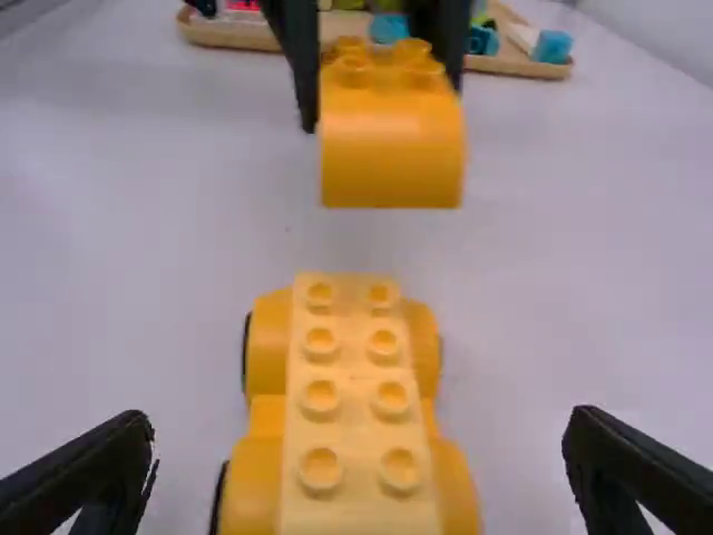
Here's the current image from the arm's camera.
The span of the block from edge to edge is 3 centimetres.
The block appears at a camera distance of 9 centimetres.
